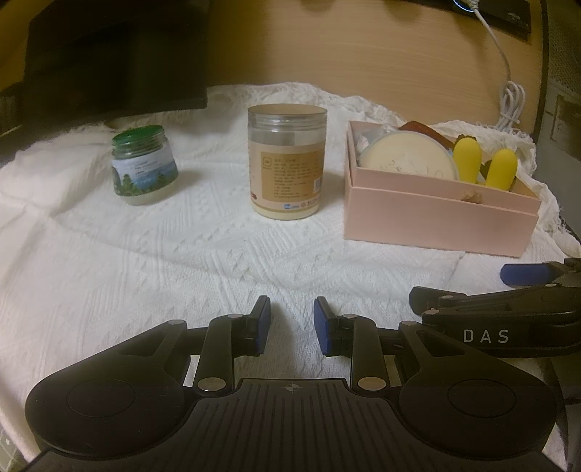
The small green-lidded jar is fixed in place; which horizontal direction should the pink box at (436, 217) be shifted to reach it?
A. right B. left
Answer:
B
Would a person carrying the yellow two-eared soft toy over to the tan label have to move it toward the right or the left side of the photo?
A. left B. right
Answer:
A
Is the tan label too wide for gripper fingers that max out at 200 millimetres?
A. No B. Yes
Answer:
A
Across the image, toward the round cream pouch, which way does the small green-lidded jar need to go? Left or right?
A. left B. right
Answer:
B
